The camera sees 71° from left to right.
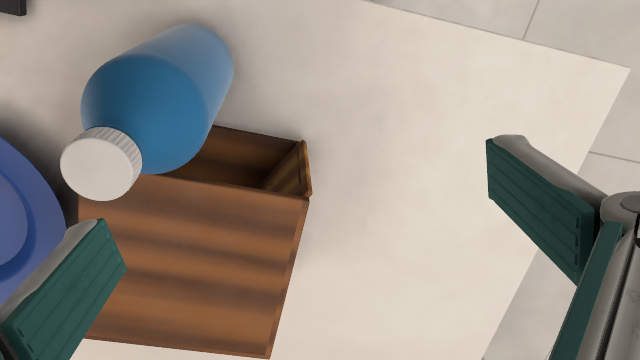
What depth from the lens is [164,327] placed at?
412 mm

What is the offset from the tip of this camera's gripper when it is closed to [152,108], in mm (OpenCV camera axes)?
(-87, -50, 81)

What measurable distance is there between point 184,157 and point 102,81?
65 millimetres

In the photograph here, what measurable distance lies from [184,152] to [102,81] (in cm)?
6.2

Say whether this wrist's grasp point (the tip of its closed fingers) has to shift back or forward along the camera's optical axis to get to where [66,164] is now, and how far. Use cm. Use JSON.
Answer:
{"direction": "forward", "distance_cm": 4.0}

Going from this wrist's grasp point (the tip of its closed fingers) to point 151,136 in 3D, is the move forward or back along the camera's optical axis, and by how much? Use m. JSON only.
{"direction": "forward", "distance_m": 0.076}

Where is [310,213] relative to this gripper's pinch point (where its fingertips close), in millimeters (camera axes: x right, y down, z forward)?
(-3, 30, 360)

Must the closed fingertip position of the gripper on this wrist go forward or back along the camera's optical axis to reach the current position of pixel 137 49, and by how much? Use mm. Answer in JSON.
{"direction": "forward", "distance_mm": 121}

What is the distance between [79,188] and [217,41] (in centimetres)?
23.5

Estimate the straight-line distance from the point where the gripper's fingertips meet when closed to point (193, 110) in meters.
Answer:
0.138

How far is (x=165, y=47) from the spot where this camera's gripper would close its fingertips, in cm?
19.4

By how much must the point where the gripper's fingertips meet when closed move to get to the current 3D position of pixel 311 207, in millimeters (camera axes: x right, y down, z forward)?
(-2, 23, 357)

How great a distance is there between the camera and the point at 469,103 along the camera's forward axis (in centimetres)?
48.7

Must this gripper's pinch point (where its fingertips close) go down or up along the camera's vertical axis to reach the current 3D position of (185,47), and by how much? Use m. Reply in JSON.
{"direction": "up", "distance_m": 0.107}

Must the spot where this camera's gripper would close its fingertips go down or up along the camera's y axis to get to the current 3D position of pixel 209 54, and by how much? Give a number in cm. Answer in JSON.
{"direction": "up", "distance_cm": 11.1}

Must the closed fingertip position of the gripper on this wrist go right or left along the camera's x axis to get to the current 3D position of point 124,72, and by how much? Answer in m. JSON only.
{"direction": "left", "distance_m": 0.106}

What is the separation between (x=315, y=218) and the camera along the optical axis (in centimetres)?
53.5

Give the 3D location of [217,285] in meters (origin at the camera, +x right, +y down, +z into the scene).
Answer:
(-0.091, 0.093, 0.396)

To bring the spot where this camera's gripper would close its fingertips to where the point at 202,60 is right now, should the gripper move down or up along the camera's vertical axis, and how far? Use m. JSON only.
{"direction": "up", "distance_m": 0.099}

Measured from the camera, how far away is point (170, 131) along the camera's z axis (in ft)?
0.857
